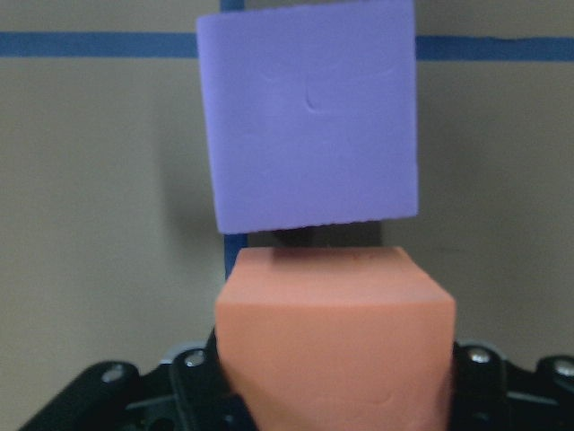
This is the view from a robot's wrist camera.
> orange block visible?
Yes
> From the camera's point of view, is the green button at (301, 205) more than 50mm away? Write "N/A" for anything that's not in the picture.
N/A
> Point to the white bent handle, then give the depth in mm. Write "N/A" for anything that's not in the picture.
N/A
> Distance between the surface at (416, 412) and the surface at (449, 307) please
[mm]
About 40mm
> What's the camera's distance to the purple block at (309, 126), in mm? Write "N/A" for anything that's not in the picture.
About 114mm
